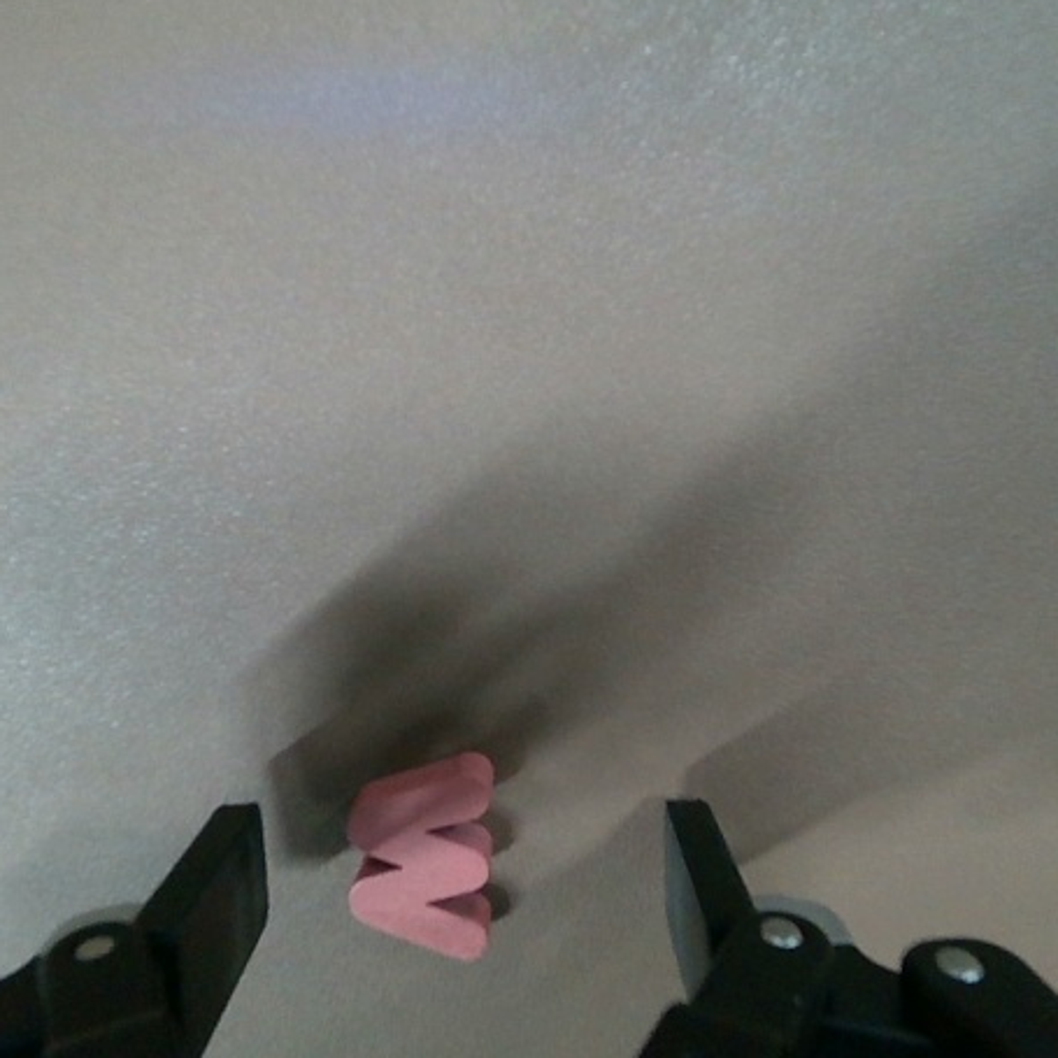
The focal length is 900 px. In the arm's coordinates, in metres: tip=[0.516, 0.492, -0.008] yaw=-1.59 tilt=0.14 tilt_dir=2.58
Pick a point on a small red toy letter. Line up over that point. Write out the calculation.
Small red toy letter: at (412, 824)
Going straight down, the gripper lands at: (464, 831)
Gap right in the image ≈ -0.007 m
Gap up in the image ≈ 0.010 m
Image right, in the arm's axes = (cos(yaw), sin(yaw)) = (cos(-1.59), sin(-1.59)) = (-0.019, -1.000)
Image up, in the arm's axes = (-sin(yaw), cos(yaw)) = (1.000, -0.019)
Move = gap right × image right + gap up × image up = -0.007 × (-0.019, -1.000) + 0.010 × (1.000, -0.019) = (0.010, 0.007) m
New position = tip + move = (0.516, 0.492) + (0.010, 0.007) = (0.526, 0.499) m
Distance to move = √(0.010² + 0.007²) = 0.012 m
Lined up to begin with (within 0.02 m)? 0.012 < 0.02, so yes
